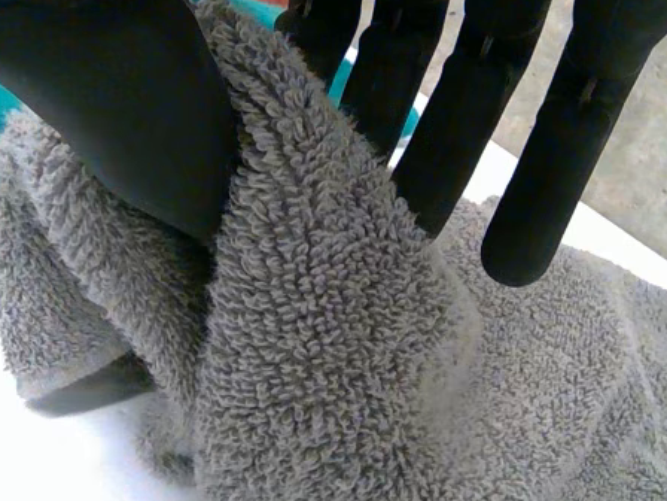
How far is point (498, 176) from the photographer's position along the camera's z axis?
578 millimetres

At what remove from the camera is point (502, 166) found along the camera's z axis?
61.5 centimetres

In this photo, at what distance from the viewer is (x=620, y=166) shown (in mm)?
618

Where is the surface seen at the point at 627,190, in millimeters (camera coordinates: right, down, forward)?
(310, -63, 617)

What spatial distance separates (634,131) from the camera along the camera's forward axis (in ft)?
1.978

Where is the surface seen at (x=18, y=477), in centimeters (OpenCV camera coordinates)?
(-9.5, 6.9, 17.4)

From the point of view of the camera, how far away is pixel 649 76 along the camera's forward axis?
58.6 centimetres

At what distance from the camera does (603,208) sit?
2.086 ft

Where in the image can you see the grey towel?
(323,300)

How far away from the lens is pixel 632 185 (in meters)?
0.613

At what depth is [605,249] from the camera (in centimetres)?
53.6
